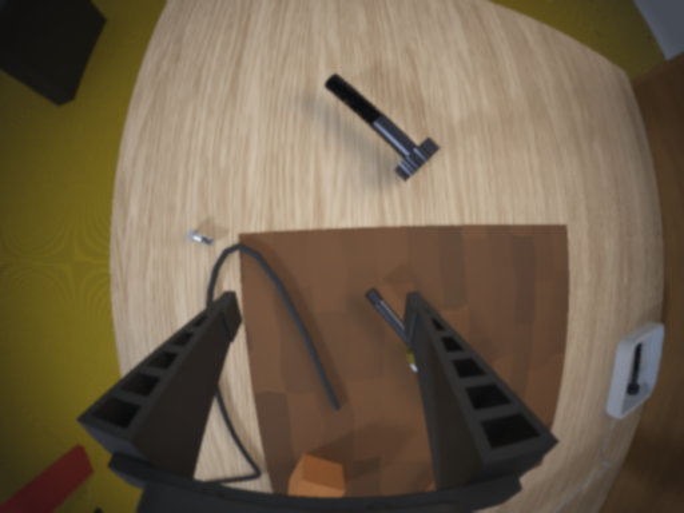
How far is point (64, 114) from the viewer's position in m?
0.919

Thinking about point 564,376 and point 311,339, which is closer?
point 311,339

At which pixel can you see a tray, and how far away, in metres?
[645, 369], 0.252 metres

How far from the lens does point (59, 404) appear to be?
2.920 feet

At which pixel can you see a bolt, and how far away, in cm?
(384, 127), 19.8 cm

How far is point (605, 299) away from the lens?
24.4cm

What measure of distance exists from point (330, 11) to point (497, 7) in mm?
229

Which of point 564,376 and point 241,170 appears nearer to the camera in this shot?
point 241,170

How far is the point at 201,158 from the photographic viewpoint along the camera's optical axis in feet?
0.695

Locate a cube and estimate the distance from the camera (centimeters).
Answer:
(317, 478), 18.5 centimeters

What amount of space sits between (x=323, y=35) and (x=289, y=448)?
37.9 centimetres

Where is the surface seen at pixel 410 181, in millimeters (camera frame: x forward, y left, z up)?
(225, -56, 61)

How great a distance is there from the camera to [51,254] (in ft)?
2.995

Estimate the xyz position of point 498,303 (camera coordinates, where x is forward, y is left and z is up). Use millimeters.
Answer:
(230, -139, -42)

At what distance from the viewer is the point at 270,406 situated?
21.2 cm

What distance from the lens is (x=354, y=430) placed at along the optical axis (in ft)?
0.714

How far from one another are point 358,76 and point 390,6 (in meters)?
0.117

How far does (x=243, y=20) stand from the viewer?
216 mm

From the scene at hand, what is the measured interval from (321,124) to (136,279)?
0.204 meters
